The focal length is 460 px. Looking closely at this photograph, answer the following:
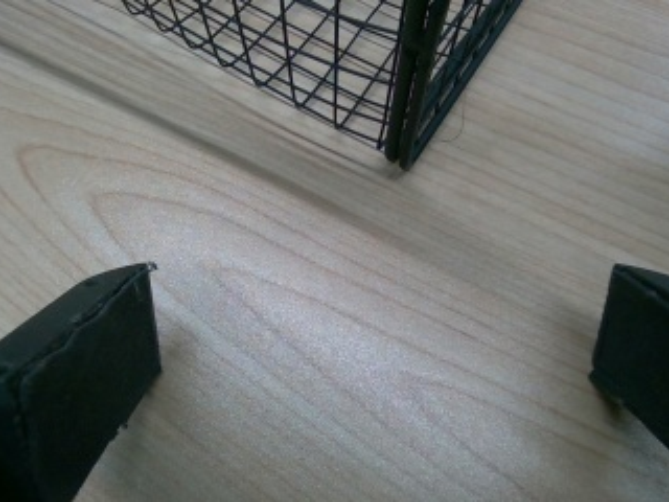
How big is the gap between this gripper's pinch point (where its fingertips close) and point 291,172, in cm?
3.4

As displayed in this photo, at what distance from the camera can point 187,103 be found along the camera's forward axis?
0.425 ft

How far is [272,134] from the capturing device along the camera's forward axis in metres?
0.124

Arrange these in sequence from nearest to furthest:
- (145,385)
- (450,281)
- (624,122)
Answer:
(145,385)
(450,281)
(624,122)

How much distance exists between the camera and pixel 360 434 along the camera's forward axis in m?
0.090

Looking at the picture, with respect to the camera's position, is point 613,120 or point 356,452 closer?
point 356,452

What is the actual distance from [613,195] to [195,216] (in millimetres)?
105

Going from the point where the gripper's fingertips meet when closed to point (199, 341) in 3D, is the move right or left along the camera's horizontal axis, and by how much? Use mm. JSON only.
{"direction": "left", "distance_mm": 38}

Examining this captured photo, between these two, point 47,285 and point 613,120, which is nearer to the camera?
point 47,285

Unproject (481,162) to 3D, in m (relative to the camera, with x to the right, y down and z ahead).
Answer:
(0.039, -0.023, 0.119)

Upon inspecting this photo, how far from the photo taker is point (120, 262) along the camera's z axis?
108 mm

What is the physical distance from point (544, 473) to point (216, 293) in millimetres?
76

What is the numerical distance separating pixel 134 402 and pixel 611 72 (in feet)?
0.496

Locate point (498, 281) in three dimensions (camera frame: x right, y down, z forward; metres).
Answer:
(0.038, 0.007, 0.104)

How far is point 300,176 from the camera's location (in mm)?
118

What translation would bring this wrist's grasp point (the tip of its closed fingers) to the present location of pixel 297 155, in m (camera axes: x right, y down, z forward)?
(-0.019, -0.032, 0.008)

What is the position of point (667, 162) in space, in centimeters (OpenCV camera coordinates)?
(8.8, -2.3, 11.9)

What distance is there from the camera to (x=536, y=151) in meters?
0.121

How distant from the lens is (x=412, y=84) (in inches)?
3.61

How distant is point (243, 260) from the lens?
0.107 metres

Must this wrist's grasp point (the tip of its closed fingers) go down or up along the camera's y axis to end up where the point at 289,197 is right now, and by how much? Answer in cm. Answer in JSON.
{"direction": "up", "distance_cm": 2.0}

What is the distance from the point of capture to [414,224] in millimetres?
111

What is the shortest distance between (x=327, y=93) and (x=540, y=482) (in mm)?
107

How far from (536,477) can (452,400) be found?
0.066ft

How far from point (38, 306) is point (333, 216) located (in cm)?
7.1

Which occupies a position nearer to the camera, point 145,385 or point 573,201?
point 145,385

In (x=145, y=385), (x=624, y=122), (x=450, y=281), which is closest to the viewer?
(x=145, y=385)
